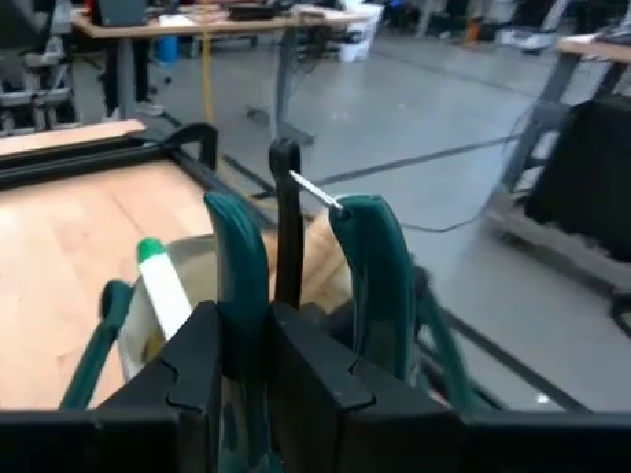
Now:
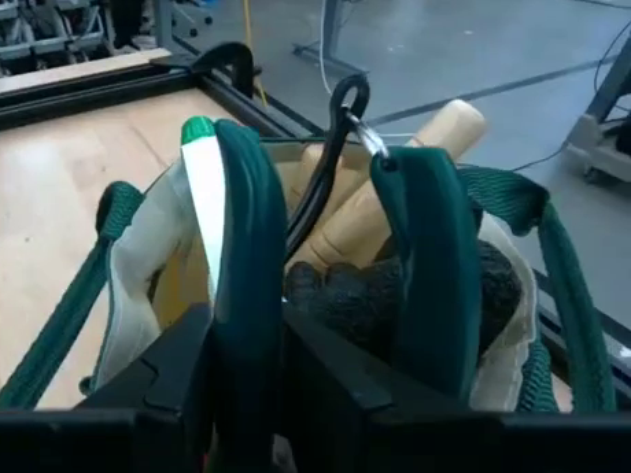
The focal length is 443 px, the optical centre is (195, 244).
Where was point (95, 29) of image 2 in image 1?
[62, 85]
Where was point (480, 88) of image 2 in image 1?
[411, 156]
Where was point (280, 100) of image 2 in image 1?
[238, 161]
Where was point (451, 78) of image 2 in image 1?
[388, 144]
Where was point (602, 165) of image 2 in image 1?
[515, 229]
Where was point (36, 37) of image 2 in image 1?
[4, 90]
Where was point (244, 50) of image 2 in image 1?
[211, 130]
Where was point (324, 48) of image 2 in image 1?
[276, 114]
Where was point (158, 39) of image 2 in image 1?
[120, 96]
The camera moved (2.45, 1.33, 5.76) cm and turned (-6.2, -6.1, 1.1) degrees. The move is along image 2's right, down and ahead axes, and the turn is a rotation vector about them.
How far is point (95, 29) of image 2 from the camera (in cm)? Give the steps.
Match in image 1: (62, 85)
Lens distortion: small
Corrected for the turn = (62, 85) rotated by (6.2, 6.1, -1.1) degrees = (104, 36)
Disparity in x = 104 - 95 = 9 px, too small to triangulate
Depth by eye ~ 204.0 cm
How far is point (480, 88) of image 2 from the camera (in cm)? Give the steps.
Match in image 1: (411, 156)
Lens distortion: small
Corrected for the turn = (411, 156) rotated by (6.2, 6.1, -1.1) degrees = (478, 93)
Disparity in y = 93 - 88 = 5 px, too small to triangulate
Depth by eye ~ 261.3 cm
